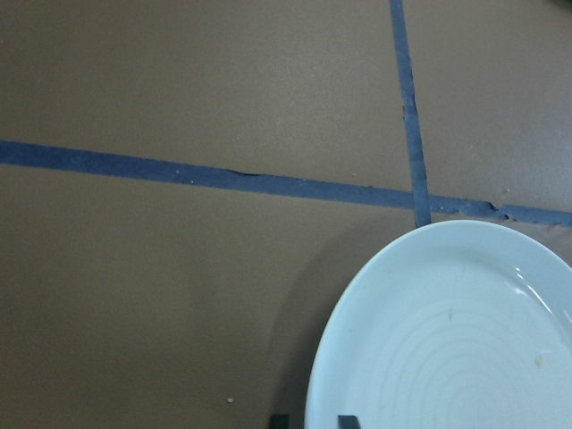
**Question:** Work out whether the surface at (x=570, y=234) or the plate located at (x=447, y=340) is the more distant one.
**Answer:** the surface at (x=570, y=234)

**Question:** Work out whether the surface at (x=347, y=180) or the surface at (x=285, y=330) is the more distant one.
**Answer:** the surface at (x=347, y=180)

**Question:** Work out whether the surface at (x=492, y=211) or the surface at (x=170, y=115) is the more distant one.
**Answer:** the surface at (x=492, y=211)

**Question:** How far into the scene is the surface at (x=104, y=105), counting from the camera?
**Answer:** 7.2in

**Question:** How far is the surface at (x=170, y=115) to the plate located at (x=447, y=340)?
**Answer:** 6.6in

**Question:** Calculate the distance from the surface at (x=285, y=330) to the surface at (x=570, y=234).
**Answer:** 7.7in

